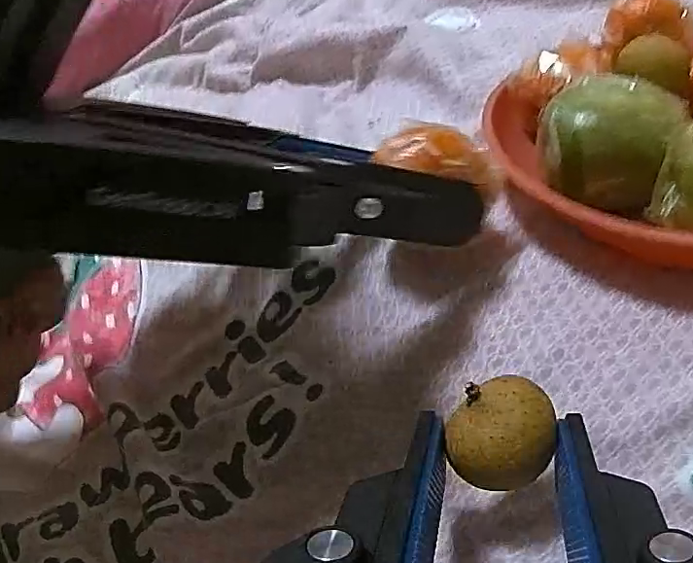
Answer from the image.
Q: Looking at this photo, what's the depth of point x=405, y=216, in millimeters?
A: 148 millimeters.
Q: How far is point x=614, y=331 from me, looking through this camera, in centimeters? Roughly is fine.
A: 14 centimeters.
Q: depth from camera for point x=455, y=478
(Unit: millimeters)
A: 138 millimeters.
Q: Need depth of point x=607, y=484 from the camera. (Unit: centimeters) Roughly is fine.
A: 9 centimeters.
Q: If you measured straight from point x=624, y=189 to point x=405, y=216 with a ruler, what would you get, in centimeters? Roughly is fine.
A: 7 centimeters.
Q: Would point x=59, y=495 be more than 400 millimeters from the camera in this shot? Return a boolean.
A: False
